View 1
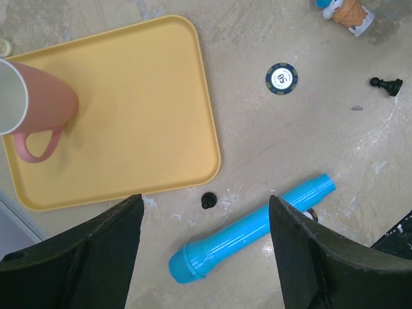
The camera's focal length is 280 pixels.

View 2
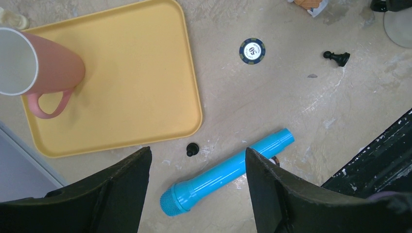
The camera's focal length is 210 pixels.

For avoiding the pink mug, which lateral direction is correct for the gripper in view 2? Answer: Right.
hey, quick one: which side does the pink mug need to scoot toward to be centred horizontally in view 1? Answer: Right.
